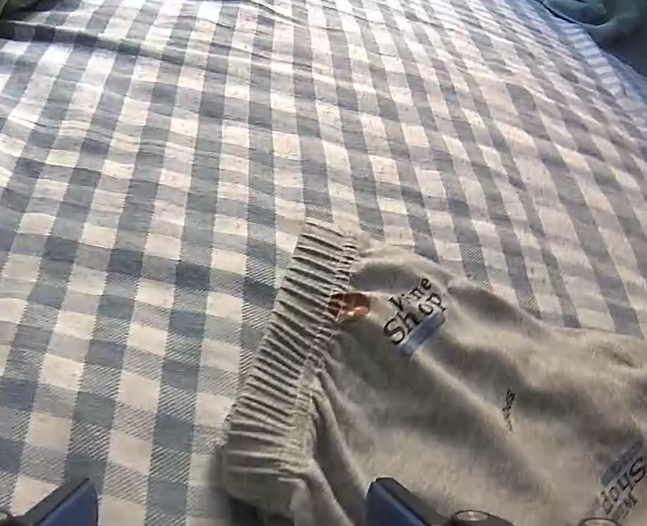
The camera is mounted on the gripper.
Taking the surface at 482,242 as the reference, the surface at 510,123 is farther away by 12.7 cm.
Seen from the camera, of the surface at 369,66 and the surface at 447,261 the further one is the surface at 369,66.
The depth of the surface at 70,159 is 27.6 cm.
